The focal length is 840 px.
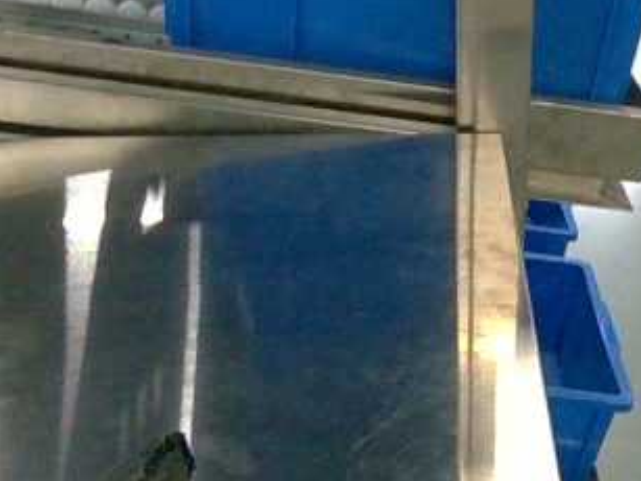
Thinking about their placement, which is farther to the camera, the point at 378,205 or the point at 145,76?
the point at 145,76

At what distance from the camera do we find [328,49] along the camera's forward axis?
816mm

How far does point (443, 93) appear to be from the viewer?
0.76 meters

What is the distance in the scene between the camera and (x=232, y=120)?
30.34 inches

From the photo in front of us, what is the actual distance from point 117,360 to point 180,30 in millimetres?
453

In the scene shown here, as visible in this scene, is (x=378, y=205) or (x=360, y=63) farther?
(x=360, y=63)

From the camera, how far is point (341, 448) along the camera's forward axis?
0.39 meters

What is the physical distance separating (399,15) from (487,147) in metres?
0.17

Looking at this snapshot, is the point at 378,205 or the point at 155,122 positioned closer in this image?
the point at 378,205

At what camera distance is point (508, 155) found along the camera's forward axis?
2.432 ft

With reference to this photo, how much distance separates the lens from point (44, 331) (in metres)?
0.50

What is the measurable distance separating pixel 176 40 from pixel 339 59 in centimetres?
16.0

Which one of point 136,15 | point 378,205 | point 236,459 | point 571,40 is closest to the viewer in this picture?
point 236,459

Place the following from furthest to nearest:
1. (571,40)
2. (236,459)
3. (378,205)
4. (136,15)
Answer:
(136,15)
(571,40)
(378,205)
(236,459)

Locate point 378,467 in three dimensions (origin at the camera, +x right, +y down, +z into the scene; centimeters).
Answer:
(2.7, 10.5, 38.1)

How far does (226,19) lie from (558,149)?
0.34 meters

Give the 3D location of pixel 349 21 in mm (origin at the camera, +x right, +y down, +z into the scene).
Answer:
(29, -206, 799)

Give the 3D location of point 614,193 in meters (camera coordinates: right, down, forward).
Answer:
(0.299, -0.048, 0.821)

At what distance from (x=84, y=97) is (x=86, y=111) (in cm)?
1.4

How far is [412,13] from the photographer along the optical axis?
78.2 centimetres

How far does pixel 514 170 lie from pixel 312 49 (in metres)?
0.23

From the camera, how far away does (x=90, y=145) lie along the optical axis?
0.77 meters

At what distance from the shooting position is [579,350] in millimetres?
1190
